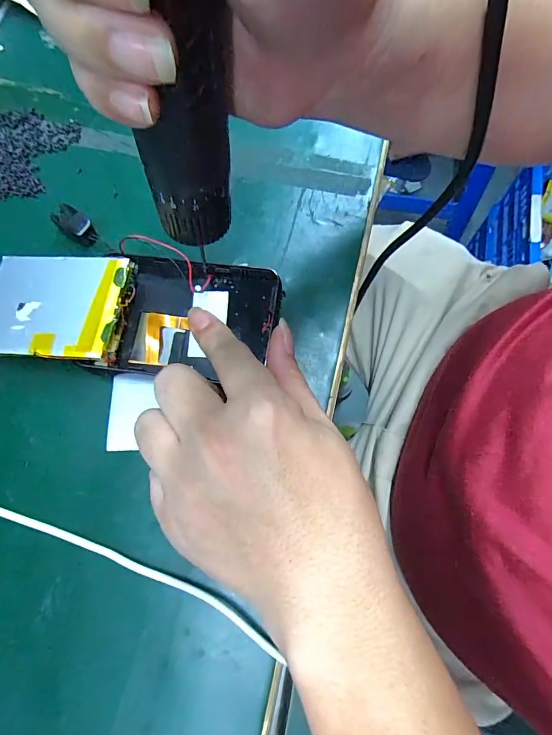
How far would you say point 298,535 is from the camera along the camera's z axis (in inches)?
5.84

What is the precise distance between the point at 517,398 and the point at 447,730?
0.557 ft

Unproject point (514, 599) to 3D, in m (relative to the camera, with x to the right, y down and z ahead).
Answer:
(0.130, 0.127, 0.209)

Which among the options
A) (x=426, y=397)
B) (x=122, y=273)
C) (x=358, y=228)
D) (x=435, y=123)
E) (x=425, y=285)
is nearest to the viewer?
(x=435, y=123)

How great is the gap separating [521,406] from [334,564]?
6.12 inches

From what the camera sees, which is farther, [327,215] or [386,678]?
[327,215]

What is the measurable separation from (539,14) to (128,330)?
23.5cm

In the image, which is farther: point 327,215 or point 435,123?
point 327,215

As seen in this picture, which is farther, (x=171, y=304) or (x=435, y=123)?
(x=171, y=304)

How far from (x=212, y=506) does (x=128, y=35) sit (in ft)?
0.474

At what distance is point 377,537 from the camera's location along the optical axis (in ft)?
0.524

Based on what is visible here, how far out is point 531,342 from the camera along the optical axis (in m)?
0.248

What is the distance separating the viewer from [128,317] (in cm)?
22.6

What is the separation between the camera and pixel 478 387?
259 millimetres

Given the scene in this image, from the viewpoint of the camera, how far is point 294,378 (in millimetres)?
198

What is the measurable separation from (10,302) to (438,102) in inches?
9.17

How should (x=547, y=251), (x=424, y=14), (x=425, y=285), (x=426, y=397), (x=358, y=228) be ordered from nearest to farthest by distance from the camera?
(x=424, y=14) < (x=358, y=228) < (x=426, y=397) < (x=425, y=285) < (x=547, y=251)

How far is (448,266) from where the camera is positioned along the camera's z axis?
415 mm

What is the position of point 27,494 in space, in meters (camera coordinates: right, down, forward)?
(-0.131, 0.067, 0.202)

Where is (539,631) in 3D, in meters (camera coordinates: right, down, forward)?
(0.139, 0.140, 0.201)

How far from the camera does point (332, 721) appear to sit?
0.454ft

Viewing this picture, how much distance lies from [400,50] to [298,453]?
144mm

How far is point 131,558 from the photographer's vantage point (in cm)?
19.0
